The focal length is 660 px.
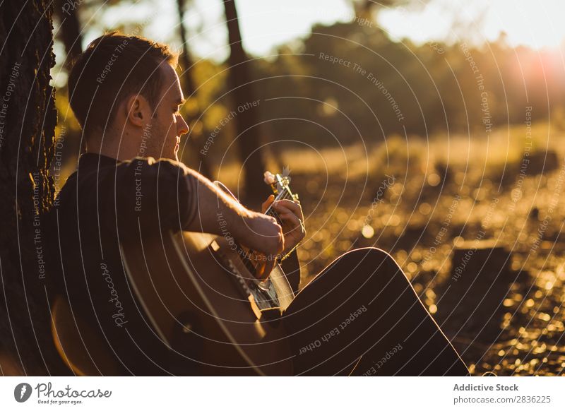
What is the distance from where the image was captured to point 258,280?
112 inches

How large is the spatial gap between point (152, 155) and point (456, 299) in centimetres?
360

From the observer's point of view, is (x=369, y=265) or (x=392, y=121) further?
(x=392, y=121)

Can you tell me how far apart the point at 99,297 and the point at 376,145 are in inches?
1141

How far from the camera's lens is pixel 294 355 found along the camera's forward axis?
2.72 m

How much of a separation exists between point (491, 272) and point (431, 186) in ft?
26.9

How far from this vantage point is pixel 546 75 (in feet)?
106

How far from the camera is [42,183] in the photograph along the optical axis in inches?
111

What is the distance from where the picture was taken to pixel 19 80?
273 cm

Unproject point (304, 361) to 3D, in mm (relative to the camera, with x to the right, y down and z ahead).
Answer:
(92, 647, 2746)

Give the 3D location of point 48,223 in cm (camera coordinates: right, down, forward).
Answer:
(-95, 7, 269)

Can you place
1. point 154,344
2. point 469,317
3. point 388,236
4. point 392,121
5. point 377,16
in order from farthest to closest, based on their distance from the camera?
point 392,121, point 377,16, point 388,236, point 469,317, point 154,344

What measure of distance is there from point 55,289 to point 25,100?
789 mm

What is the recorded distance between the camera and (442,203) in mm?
11734

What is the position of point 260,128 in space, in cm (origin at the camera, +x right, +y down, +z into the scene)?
(-39, -136, 1163)

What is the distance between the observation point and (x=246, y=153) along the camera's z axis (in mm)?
11211

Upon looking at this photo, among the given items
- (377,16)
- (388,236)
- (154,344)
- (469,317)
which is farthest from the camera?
(377,16)

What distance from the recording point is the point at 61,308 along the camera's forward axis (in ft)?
8.86

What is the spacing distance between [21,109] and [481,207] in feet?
29.7

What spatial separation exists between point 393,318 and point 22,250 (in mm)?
1557

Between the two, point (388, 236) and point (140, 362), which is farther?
point (388, 236)

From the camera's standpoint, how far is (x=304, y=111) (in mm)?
47375

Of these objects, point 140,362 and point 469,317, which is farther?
point 469,317
